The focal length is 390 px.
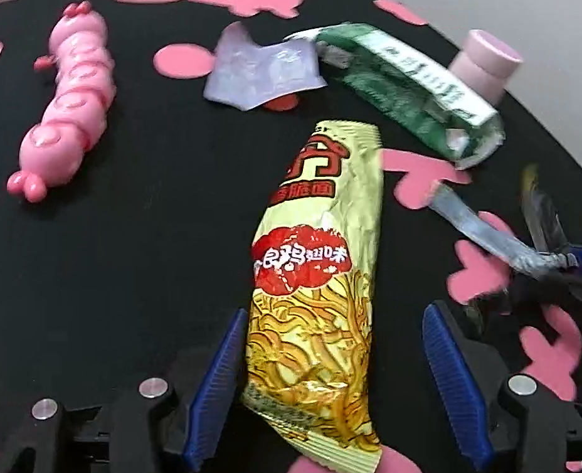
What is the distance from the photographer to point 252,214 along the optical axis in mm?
174

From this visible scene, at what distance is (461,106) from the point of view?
0.233m

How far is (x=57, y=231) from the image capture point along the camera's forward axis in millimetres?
142

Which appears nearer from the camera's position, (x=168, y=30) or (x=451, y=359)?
(x=451, y=359)

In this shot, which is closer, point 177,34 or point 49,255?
point 49,255

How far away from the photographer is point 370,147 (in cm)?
16.8

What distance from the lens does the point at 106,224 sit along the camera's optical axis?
151 millimetres

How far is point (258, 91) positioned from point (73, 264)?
0.146 meters

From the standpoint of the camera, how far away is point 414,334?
0.514 ft

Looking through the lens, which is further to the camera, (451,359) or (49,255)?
(49,255)

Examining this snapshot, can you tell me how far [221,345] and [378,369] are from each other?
0.074 metres

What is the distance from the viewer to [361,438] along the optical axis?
106mm

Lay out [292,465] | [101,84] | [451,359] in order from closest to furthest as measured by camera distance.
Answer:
1. [451,359]
2. [292,465]
3. [101,84]

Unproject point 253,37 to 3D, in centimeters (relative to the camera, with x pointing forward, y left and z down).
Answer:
(27.4, 3.3, -15.5)

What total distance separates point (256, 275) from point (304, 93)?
0.155 metres

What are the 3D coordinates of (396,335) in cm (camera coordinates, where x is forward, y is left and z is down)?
(15.4, -4.4, 4.2)

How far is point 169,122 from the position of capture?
0.195 meters

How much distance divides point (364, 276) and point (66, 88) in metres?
0.168

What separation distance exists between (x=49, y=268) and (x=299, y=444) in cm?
11.4

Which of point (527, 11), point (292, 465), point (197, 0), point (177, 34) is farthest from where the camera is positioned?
point (527, 11)

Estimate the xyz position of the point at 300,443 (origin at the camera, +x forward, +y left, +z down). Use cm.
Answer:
(10.8, -0.2, 6.5)

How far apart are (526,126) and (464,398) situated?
34.7 centimetres

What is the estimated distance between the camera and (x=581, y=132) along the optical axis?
1.707 ft
